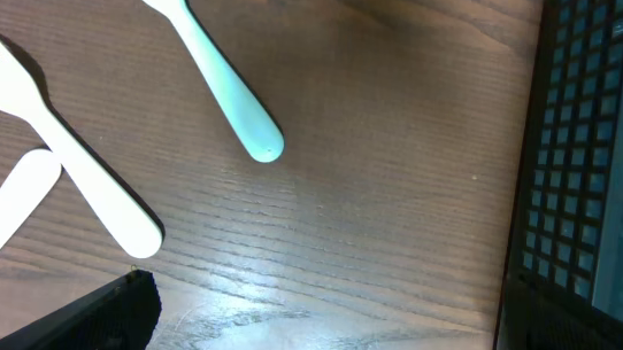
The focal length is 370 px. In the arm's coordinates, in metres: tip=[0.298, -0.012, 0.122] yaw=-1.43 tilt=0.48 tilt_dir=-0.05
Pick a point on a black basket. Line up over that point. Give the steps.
Black basket: pixel (601, 250)
Spot straight below the gripper: (302, 218)
Error right in the image ≈ 0.126 m
Error up in the image ≈ -0.002 m
Image right, in the arm's axes = (cos(yaw), sin(yaw)) = (cos(-1.43), sin(-1.43)) = (0.140, -0.990)
Image up, in the arm's axes = (-sin(yaw), cos(yaw)) = (0.990, 0.140)
Move = error right × image right + error up × image up = 0.126 × (0.140, -0.990) + (-0.002) × (0.990, 0.140) = (0.016, -0.125) m
Goal = tip + move = (0.298, -0.012) + (0.016, -0.125) = (0.314, -0.137) m
Length of the move = √(0.016² + (-0.125)²) = 0.126 m
Already lined up (within 0.02 m)? 0.126 ≥ 0.02, so no
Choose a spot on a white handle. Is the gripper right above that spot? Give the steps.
White handle: pixel (33, 176)
Spot straight below the gripper: (302, 218)
Error right in the image ≈ -0.154 m
Error up in the image ≈ 0.025 m
Image right, in the arm's axes = (cos(yaw), sin(yaw)) = (cos(-1.43), sin(-1.43)) = (0.140, -0.990)
Image up, in the arm's axes = (-sin(yaw), cos(yaw)) = (0.990, 0.140)
Move = error right × image right + error up × image up = -0.154 × (0.140, -0.990) + 0.025 × (0.990, 0.140) = (0.003, 0.156) m
Goal = tip + move = (0.298, -0.012) + (0.003, 0.156) = (0.301, 0.144) m
Length of the move = √(0.003² + 0.156²) = 0.156 m
Lined up (within 0.02 m)? 0.156 ≥ 0.02, so no
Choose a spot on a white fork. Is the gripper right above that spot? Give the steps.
White fork: pixel (4, 80)
Spot straight below the gripper: (302, 218)
Error right in the image ≈ -0.168 m
Error up in the image ≈ 0.078 m
Image right, in the arm's axes = (cos(yaw), sin(yaw)) = (cos(-1.43), sin(-1.43)) = (0.140, -0.990)
Image up, in the arm's axes = (-sin(yaw), cos(yaw)) = (0.990, 0.140)
Move = error right × image right + error up × image up = -0.168 × (0.140, -0.990) + 0.078 × (0.990, 0.140) = (0.054, 0.177) m
Goal = tip + move = (0.298, -0.012) + (0.054, 0.177) = (0.352, 0.165) m
Length of the move = √(0.054² + 0.177²) = 0.185 m
Lined up (within 0.02 m)? 0.185 ≥ 0.02, so no
